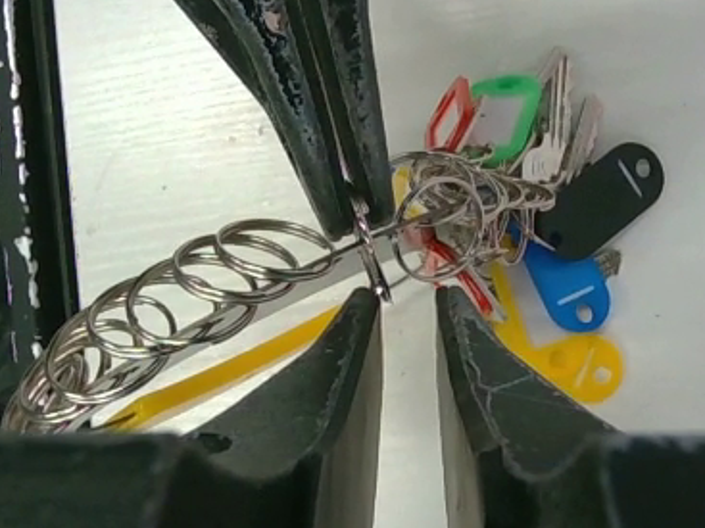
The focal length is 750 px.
Prompt: In this image, is the black tag less than 7 centimeters from the tips of the fingers? (yes/no)
Response: No.

